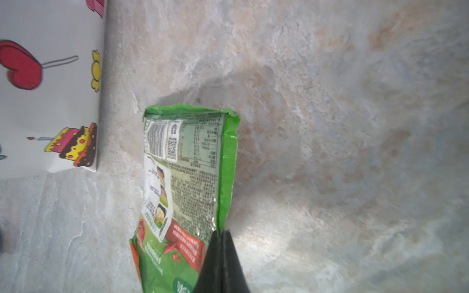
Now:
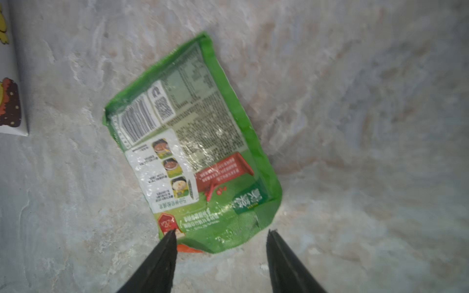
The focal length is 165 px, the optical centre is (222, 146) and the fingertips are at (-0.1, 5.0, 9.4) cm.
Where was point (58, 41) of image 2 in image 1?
[146, 95]
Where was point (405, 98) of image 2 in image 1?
out of view
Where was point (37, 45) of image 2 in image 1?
[123, 93]
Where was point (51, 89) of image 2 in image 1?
[129, 136]
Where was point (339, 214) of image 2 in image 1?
out of view
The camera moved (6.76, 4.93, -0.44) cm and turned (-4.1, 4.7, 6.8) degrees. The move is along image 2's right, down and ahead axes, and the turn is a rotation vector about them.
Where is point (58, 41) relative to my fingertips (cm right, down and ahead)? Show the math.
Match in image 1: (146, 95)
Lens distortion: small
Corrected for the turn = (146, 95) rotated by (4.1, -4.7, -6.8) degrees = (120, 90)
Parallax in x = 120 - 58 = 62 px
Pixels from centre = 120 - 222 = -102 px
Depth = (focal length * move right - pixels from centre * move ahead) / parallax = (165 * 6.76 - (-102) * (-0.44)) / 62 = (1115.4 - 44.88) / 62 = 1070.52 / 62 = 17.3 cm
Right of the camera ~ -17.2 cm
Down from the camera ~ -10.4 cm
From the fingertips = (right, down, depth) - fingertips = (-17.2, -10.4, 17.3) - (-0.1, 5.0, 9.4) = (-17.1, -15.4, 7.9) cm
Between the fingers? no
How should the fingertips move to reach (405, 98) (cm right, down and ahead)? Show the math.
Match in image 1: out of view, so can't triangulate
Depth ~ 9.9 cm
Right of the camera ~ 11.0 cm
Down from the camera ~ -2.7 cm
From the fingertips = (right, down, depth) - fingertips = (11.0, -2.7, 9.9) - (-0.1, 5.0, 9.4) = (11.1, -7.7, 0.5) cm
Between the fingers? no
